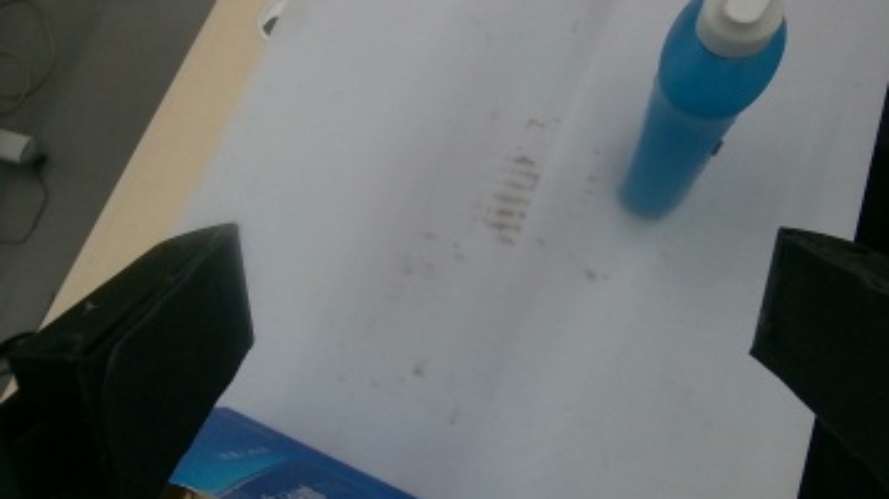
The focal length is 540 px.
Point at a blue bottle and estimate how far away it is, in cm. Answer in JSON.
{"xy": [726, 38], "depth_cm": 23.2}
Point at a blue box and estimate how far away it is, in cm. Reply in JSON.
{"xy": [266, 477], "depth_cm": 29.9}
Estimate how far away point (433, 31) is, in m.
0.477
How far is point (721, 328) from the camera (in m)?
0.373
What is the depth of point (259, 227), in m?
0.449
